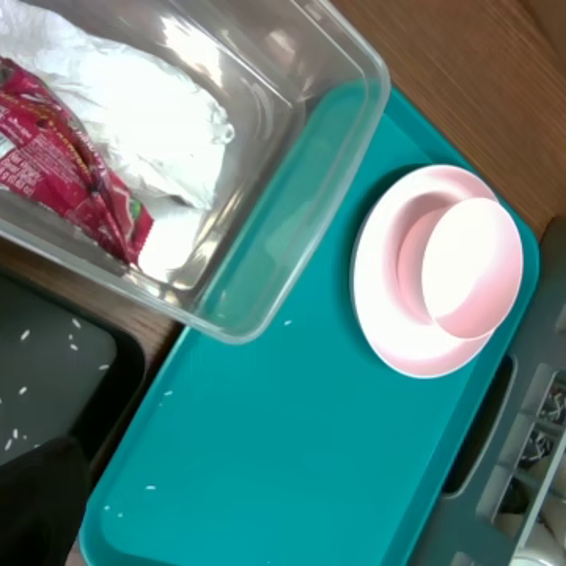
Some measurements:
- Say whether the crinkled red printed snack wrapper is less than 320 millimetres from the pincer tips. True or false?
- true
